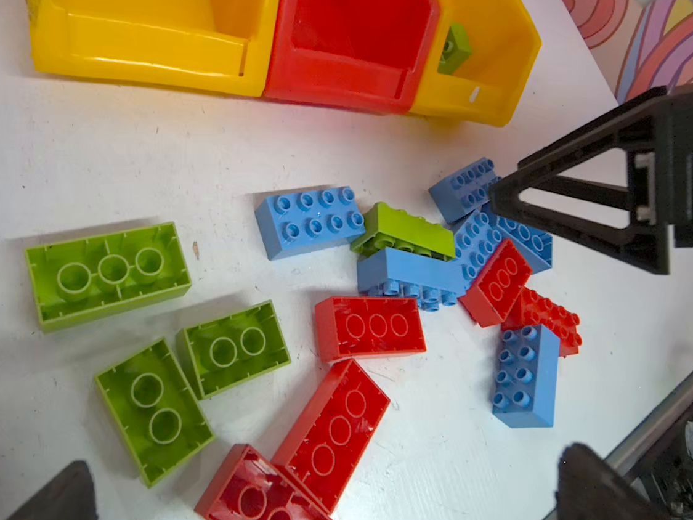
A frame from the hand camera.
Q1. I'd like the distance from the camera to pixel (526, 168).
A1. 22.1cm

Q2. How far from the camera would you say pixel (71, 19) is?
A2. 17.6cm

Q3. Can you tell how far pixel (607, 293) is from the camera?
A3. 44.8cm

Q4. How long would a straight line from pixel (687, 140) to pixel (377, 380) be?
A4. 18.0cm

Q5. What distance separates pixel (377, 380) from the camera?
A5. 26.2cm

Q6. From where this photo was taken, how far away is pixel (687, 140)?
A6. 17.6cm

